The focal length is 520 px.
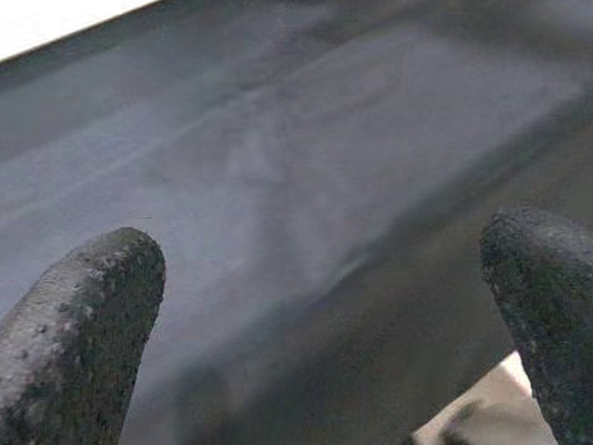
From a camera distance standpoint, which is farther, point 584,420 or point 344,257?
point 344,257

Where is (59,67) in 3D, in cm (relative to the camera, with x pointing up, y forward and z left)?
(6.7, 22.1, 10.3)

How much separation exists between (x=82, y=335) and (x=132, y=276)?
0.69 inches

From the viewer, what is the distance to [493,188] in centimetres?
20.6

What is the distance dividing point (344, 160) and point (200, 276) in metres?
0.073

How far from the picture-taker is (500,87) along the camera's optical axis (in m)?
0.226

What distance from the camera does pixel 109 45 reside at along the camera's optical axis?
0.229 meters

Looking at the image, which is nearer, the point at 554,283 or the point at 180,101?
the point at 554,283

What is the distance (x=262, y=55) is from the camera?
0.760 ft

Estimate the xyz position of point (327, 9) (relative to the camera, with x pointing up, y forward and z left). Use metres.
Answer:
(0.103, 0.247, -0.015)

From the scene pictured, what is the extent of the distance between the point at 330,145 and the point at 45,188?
0.361 feet

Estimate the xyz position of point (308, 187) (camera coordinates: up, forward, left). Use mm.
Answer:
(14, 200, -5)

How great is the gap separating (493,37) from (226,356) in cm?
18.7

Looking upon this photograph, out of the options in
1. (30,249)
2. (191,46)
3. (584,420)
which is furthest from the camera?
(191,46)

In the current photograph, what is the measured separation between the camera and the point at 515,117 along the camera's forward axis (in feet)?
0.718

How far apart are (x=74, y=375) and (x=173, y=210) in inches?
5.04

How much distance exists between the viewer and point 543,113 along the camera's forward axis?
0.220 m

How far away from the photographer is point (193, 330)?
0.171 meters

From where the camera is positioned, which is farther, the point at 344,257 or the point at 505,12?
the point at 505,12

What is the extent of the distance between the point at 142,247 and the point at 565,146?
191 millimetres

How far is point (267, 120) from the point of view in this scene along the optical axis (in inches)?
8.43

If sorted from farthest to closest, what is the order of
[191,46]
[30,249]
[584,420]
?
[191,46] → [30,249] → [584,420]

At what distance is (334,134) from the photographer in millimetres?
212
